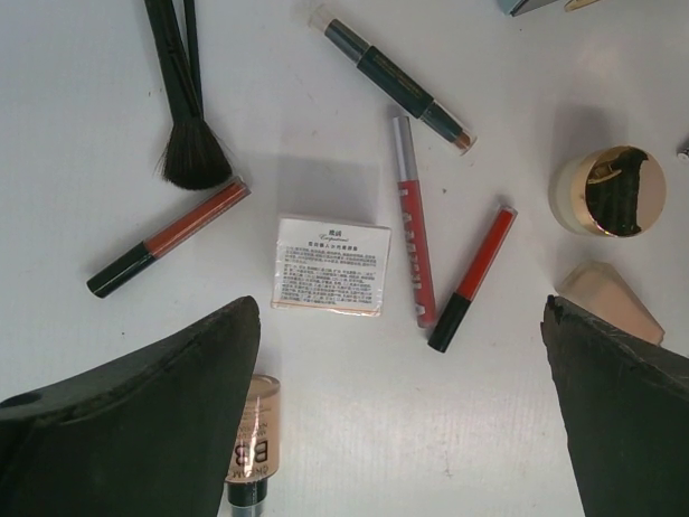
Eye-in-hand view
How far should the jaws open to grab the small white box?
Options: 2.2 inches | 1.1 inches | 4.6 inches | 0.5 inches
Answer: 2.2 inches
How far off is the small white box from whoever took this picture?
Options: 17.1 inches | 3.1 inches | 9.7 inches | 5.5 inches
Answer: 9.7 inches
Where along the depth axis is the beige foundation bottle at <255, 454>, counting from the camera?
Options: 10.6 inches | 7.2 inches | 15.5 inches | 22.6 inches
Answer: 10.6 inches
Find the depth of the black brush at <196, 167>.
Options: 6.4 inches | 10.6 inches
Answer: 10.6 inches
